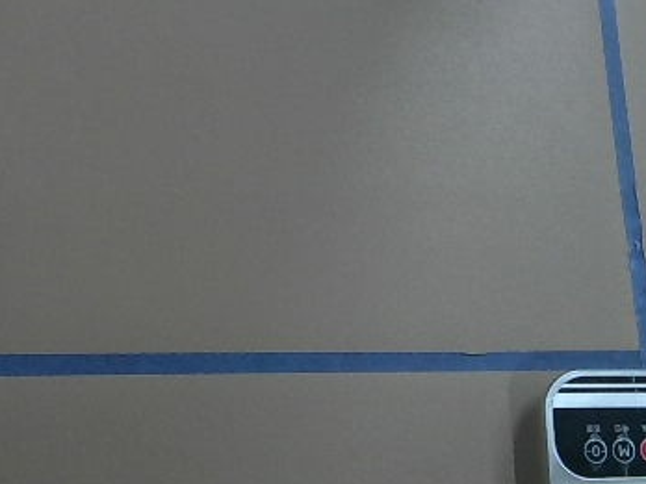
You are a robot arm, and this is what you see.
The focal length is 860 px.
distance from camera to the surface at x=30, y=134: 16.6 inches
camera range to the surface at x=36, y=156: 16.5 inches
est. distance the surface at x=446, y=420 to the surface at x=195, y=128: 7.5 inches
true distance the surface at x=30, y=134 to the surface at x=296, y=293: 5.9 inches
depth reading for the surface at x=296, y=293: 16.7 inches
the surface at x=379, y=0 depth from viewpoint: 18.6 inches
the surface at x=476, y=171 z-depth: 18.0 inches
